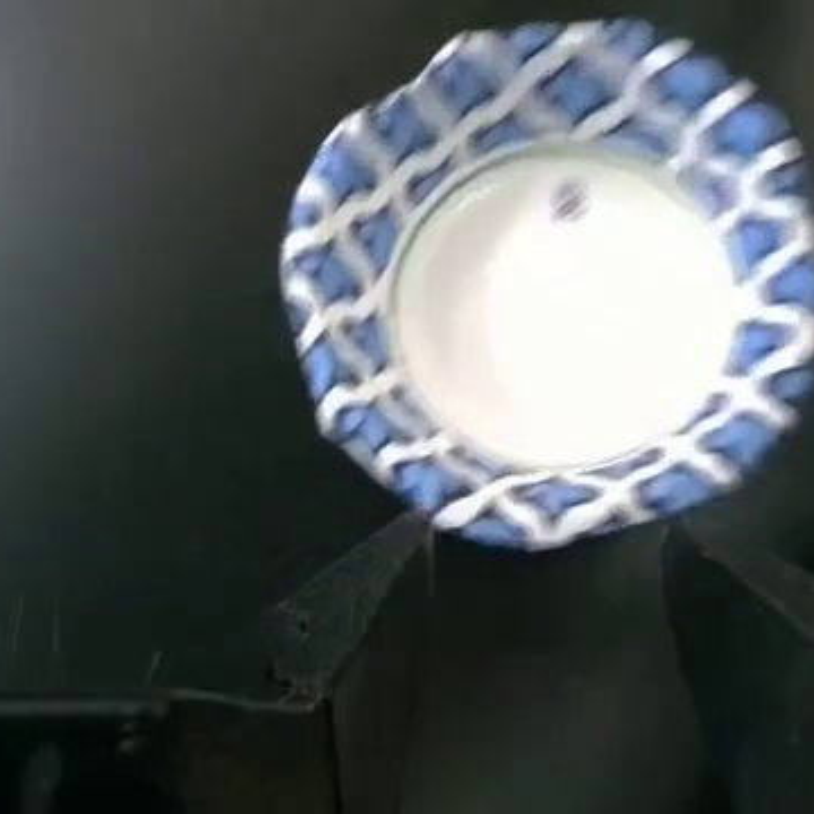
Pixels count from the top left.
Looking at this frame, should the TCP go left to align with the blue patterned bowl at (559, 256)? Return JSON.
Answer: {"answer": false}
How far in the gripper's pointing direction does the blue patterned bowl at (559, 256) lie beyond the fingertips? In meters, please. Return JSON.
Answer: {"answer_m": 0.195}
